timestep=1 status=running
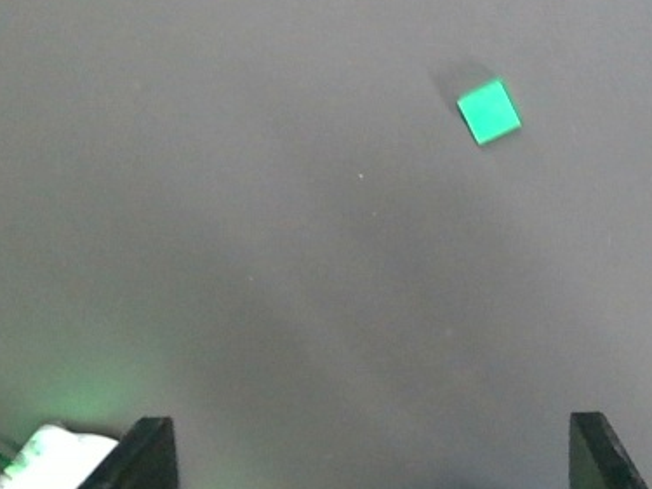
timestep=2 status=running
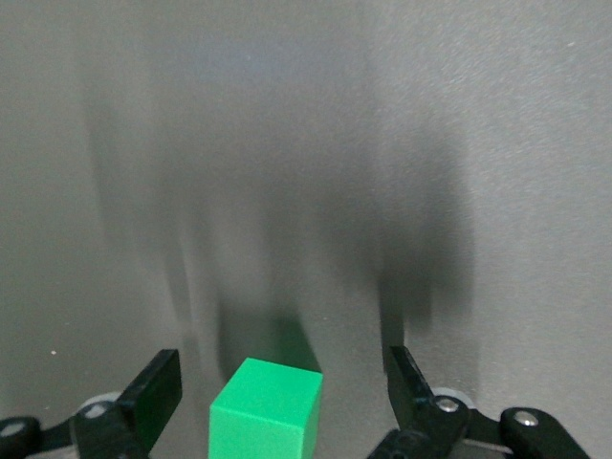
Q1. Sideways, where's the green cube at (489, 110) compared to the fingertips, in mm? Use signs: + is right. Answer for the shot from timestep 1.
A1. 66

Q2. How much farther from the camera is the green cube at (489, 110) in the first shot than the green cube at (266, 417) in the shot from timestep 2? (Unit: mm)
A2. 399

